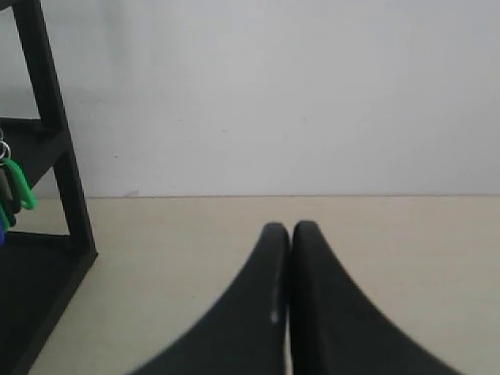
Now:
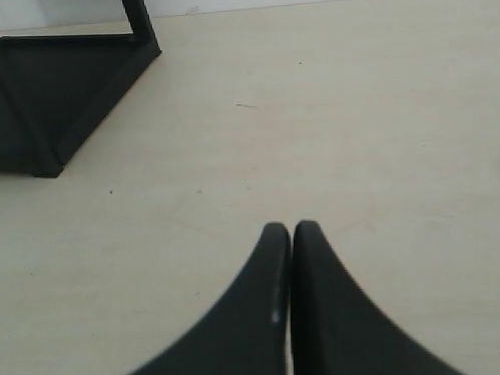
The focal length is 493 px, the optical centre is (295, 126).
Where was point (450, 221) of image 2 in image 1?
out of view
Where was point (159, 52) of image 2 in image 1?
[96, 255]
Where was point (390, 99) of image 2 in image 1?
hidden
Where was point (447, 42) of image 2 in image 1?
[380, 266]
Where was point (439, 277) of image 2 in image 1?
out of view
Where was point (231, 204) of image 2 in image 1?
out of view
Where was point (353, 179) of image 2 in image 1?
out of view
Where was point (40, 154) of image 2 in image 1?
out of view
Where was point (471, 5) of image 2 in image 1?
[398, 217]
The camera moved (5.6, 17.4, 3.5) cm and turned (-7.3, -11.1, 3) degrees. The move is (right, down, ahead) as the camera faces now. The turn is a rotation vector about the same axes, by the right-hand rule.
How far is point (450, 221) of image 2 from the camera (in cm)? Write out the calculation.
Same point in image 1: out of view, so can't triangulate
Depth ~ 33.9 cm
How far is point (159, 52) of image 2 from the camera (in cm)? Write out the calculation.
Same point in image 1: (96, 255)
Lens distortion: small
With the camera's turn undone = (96, 255) rotated by (7.3, 11.1, -3) degrees = (208, 191)
Shift in y = 191 - 52 = 139 px
Pixels from centre = 191 - 126 = 65 px
Depth = (focal length * move down - pixels from centre * move ahead) / shift = (493 * 17.4 - 65 * 3.5) / 139 = (8578.2 - 227.5) / 139 = 8350.7 / 139 = 60.1 cm
